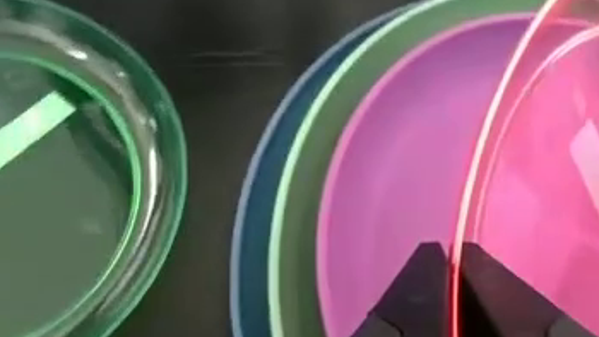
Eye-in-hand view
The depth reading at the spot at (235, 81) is 0.252 meters.
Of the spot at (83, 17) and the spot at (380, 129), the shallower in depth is the spot at (380, 129).
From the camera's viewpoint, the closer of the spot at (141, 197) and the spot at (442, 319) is the spot at (442, 319).
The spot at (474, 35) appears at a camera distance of 0.225 meters.
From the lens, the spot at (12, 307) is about 0.204 meters away.
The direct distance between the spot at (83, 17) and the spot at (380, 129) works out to 0.137 meters.
